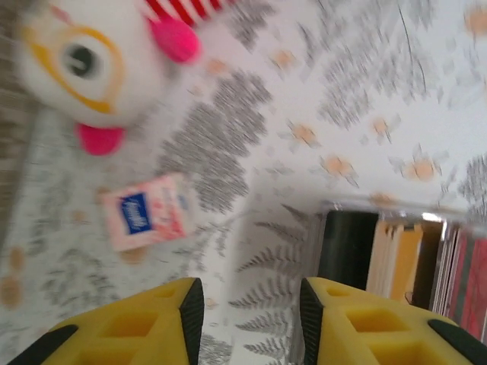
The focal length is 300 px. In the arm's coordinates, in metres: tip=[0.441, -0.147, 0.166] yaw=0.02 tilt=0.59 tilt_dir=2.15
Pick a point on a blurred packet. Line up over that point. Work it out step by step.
Blurred packet: pixel (144, 219)
Spot straight below the gripper: (313, 234)
Gap right in the picture ≈ -0.133 m
Gap up in the picture ≈ 0.012 m
Picture right, in the arm's axes = (cos(yaw), sin(yaw)) = (cos(0.02), sin(0.02)) = (1.000, 0.020)
Picture up, in the arm's axes = (-sin(yaw), cos(yaw)) = (-0.020, 1.000)
Move = gap right × picture right + gap up × picture up = -0.133 × (1.000, 0.020) + 0.012 × (-0.020, 1.000) = (-0.133, 0.009) m
Target = tip + move = (0.441, -0.147) + (-0.133, 0.009) = (0.308, -0.138) m
Distance to move = √((-0.133)² + 0.009²) = 0.133 m
Lined up to begin with (within 0.02 m)? 0.133 ≥ 0.02, so no
